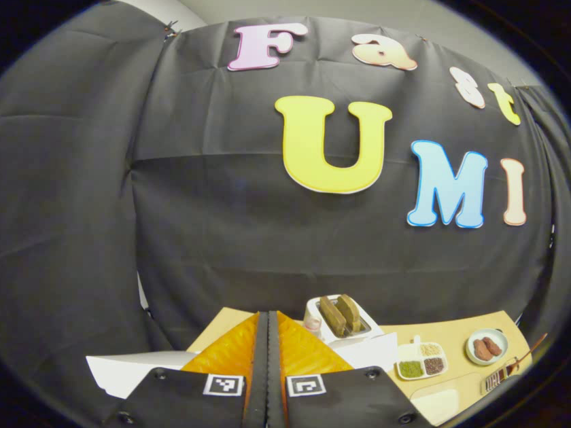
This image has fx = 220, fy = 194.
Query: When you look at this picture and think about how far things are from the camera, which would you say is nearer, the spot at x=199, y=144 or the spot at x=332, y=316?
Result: spot at x=332, y=316
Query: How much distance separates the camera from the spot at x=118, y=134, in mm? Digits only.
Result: 554
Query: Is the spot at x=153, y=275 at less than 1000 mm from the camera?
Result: Yes.
